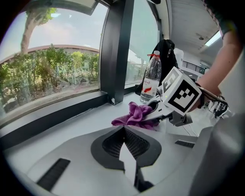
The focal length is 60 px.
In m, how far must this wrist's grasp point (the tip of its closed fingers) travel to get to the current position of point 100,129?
0.101

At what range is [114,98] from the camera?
10.35 inches

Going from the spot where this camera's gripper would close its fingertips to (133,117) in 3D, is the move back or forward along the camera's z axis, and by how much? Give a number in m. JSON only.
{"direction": "forward", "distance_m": 0.063}

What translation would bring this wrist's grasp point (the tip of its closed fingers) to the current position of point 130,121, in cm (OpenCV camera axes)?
(1.3, 1.9, 5.7)

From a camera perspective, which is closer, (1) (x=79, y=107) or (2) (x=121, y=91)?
(1) (x=79, y=107)

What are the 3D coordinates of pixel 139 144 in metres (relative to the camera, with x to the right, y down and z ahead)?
(0.022, 0.062, 0.062)

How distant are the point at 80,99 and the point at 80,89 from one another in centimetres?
7.1

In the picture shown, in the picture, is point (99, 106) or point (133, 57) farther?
point (133, 57)

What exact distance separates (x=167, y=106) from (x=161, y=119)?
42 mm

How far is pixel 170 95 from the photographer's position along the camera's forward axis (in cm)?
8.5

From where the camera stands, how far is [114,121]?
6.83 inches

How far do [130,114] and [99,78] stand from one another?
239 millimetres

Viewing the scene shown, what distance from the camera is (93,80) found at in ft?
0.922

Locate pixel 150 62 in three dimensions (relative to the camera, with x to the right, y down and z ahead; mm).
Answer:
(145, -185, 264)

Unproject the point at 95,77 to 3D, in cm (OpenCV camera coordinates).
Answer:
(-14.7, -10.8, 28.3)

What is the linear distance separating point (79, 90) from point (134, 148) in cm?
30.2

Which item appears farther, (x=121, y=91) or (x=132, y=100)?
(x=132, y=100)

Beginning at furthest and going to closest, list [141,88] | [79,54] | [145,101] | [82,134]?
[141,88] → [145,101] → [79,54] → [82,134]

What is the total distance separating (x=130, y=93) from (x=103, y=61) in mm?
300

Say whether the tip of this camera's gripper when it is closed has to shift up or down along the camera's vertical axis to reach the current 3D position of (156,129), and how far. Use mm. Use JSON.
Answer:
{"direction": "down", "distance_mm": 63}

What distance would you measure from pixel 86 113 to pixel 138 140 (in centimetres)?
21.8

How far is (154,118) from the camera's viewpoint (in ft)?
0.442

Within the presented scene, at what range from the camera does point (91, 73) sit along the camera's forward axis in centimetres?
26.0

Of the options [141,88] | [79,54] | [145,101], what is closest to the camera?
[79,54]

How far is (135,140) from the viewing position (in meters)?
0.069

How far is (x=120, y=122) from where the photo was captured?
0.174 meters

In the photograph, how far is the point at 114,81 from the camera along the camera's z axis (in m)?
0.234
